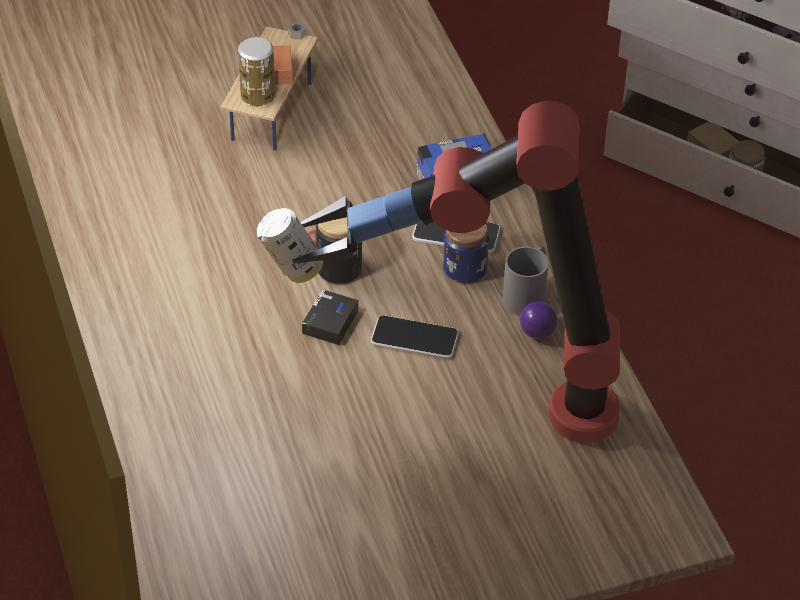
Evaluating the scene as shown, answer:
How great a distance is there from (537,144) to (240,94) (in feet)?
3.416

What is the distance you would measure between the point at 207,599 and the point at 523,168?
847 mm

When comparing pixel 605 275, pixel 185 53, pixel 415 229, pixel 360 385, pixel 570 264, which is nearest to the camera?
pixel 570 264

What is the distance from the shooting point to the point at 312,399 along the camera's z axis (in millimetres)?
3460

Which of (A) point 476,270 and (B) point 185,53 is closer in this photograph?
(A) point 476,270

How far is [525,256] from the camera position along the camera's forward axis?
3.596 metres

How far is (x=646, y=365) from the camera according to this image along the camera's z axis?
186.99 inches

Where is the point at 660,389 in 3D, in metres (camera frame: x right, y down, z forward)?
(0.608, 0.209, 4.699)

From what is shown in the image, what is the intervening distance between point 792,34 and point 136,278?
1931 mm

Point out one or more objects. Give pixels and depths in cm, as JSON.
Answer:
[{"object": "can", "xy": [256, 71], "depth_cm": 375.8}, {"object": "jar", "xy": [288, 244], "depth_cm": 315.0}]

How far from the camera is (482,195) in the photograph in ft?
10.068

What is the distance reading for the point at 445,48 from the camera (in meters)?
4.117

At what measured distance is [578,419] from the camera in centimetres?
339.3

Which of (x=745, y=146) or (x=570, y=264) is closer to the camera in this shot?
(x=570, y=264)

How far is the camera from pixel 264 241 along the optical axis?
3.149 metres

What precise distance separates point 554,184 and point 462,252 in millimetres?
621

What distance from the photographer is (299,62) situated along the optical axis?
3.919 meters

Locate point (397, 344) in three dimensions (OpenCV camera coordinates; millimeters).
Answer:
(-4, 78, 3540)
